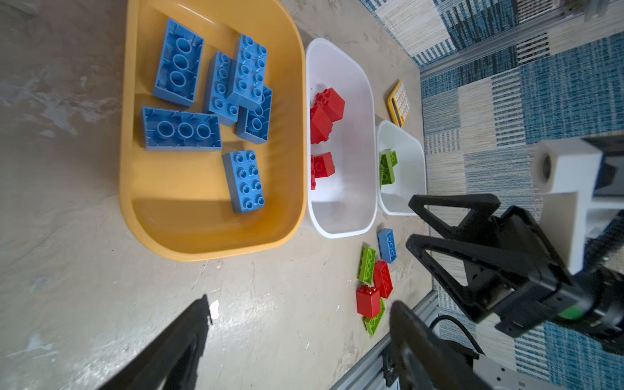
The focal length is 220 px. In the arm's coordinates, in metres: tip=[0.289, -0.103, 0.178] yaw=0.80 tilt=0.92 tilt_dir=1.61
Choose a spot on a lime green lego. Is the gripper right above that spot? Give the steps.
Lime green lego: pixel (367, 263)
Spot straight below the gripper: (183, 263)
Offset right in the image ≈ 0.326 m
Offset up in the image ≈ -0.036 m
Image right, in the arm's axes = (cos(yaw), sin(yaw)) = (cos(0.80), sin(0.80)) = (0.697, 0.717)
Image up, in the arm's axes = (-sin(yaw), cos(yaw)) = (-0.717, 0.697)
Move = offset right × image right + offset up × image up = 0.326 × (0.697, 0.717) + (-0.036) × (-0.717, 0.697) = (0.253, 0.209) m
New position = tip + move = (0.289, -0.103) + (0.253, 0.209) = (0.542, 0.106) m
Distance to move = √(0.253² + 0.209²) = 0.328 m
Lined up (within 0.02 m)? 0.328 ≥ 0.02, so no
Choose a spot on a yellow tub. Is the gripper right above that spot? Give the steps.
Yellow tub: pixel (180, 217)
Spot straight below the gripper: (183, 263)
Offset right in the image ≈ -0.006 m
Offset up in the image ≈ 0.043 m
Image right, in the arm's axes = (cos(yaw), sin(yaw)) = (cos(0.80), sin(0.80)) = (0.697, 0.717)
Image up, in the arm's axes = (-sin(yaw), cos(yaw)) = (-0.717, 0.697)
Move = offset right × image right + offset up × image up = -0.006 × (0.697, 0.717) + 0.043 × (-0.717, 0.697) = (-0.035, 0.026) m
New position = tip + move = (0.289, -0.103) + (-0.035, 0.026) = (0.254, -0.077) m
Distance to move = √((-0.035)² + 0.026²) = 0.044 m
Lined up (within 0.02 m)? 0.044 ≥ 0.02, so no
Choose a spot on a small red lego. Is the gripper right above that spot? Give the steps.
Small red lego: pixel (369, 299)
Spot straight below the gripper: (183, 263)
Offset right in the image ≈ 0.311 m
Offset up in the image ≈ -0.093 m
Image right, in the arm's axes = (cos(yaw), sin(yaw)) = (cos(0.80), sin(0.80)) = (0.697, 0.717)
Image up, in the arm's axes = (-sin(yaw), cos(yaw)) = (-0.717, 0.697)
Move = offset right × image right + offset up × image up = 0.311 × (0.697, 0.717) + (-0.093) × (-0.717, 0.697) = (0.283, 0.158) m
New position = tip + move = (0.289, -0.103) + (0.283, 0.158) = (0.572, 0.055) m
Distance to move = √(0.283² + 0.158²) = 0.324 m
Lined up (within 0.02 m)? 0.324 ≥ 0.02, so no
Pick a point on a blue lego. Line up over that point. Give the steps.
Blue lego: pixel (183, 46)
Spot straight below the gripper: (183, 263)
Offset right in the image ≈ -0.021 m
Offset up in the image ≈ 0.193 m
Image right, in the arm's axes = (cos(yaw), sin(yaw)) = (cos(0.80), sin(0.80)) = (0.697, 0.717)
Image up, in the arm's axes = (-sin(yaw), cos(yaw)) = (-0.717, 0.697)
Move = offset right × image right + offset up × image up = -0.021 × (0.697, 0.717) + 0.193 × (-0.717, 0.697) = (-0.153, 0.119) m
New position = tip + move = (0.289, -0.103) + (-0.153, 0.119) = (0.136, 0.016) m
Distance to move = √((-0.153)² + 0.119²) = 0.194 m
Lined up already (within 0.02 m)? 0.194 ≥ 0.02, so no
